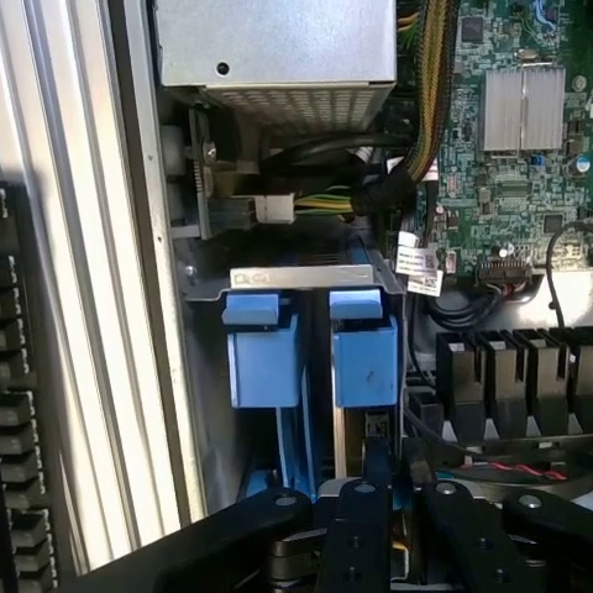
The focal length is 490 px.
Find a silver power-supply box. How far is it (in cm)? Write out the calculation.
Location: (307, 67)
Endpoints: (159, 67), (395, 67)
Apparent span = 395 − 159 = 236 px
Actual span ≈ 6.3 cm
Depth = focal length × actual span ÷ apparent span = 490 × 6.3 ÷ 236 = 13.1 cm
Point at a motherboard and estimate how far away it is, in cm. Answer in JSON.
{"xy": [582, 122], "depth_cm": 27.7}
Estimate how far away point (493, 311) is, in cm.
30.9
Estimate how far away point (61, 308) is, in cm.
31.4
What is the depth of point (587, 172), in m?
0.285
